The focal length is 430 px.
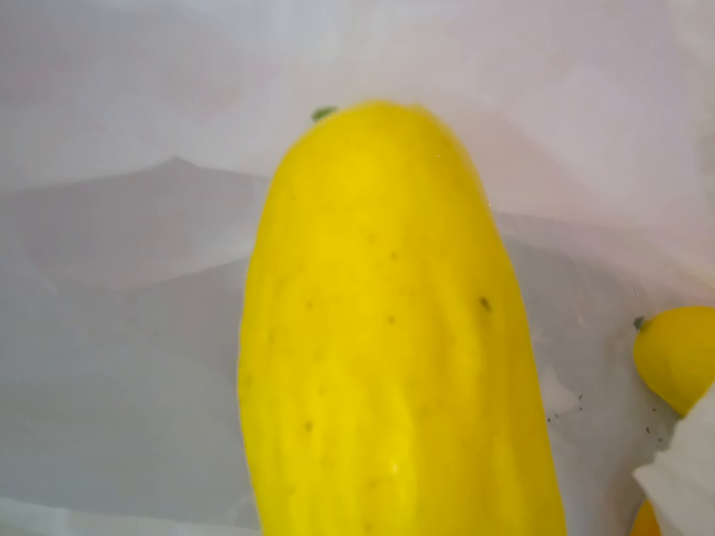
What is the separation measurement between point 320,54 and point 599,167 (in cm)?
19.2

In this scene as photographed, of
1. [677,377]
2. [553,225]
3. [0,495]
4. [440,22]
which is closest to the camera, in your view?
[677,377]

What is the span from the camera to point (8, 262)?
0.294 metres

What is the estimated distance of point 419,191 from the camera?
6.3 cm

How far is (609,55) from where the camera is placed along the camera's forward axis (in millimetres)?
247

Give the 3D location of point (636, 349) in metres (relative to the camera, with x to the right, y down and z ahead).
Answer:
(0.129, 0.035, 0.174)

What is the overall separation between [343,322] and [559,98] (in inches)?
9.65

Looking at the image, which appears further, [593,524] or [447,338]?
[593,524]

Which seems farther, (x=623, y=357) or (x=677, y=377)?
(x=623, y=357)

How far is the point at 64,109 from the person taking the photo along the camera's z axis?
334 millimetres

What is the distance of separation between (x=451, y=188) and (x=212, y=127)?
265 mm

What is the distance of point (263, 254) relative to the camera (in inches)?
2.82

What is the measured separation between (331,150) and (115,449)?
223 mm

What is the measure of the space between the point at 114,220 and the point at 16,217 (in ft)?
0.208

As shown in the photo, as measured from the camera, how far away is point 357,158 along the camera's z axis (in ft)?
0.213

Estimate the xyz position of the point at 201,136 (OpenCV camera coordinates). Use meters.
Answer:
(-0.093, -0.076, 0.298)

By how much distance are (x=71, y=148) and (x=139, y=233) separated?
0.275 feet

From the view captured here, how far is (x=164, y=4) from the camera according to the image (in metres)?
0.353

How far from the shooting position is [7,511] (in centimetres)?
23.5

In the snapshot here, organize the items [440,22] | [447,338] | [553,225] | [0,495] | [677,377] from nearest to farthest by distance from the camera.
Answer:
[447,338], [677,377], [553,225], [0,495], [440,22]

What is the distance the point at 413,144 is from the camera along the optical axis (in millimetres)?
66

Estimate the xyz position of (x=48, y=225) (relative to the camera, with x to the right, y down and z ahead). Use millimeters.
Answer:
(-177, -21, 298)

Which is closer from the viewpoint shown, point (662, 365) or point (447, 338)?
point (447, 338)
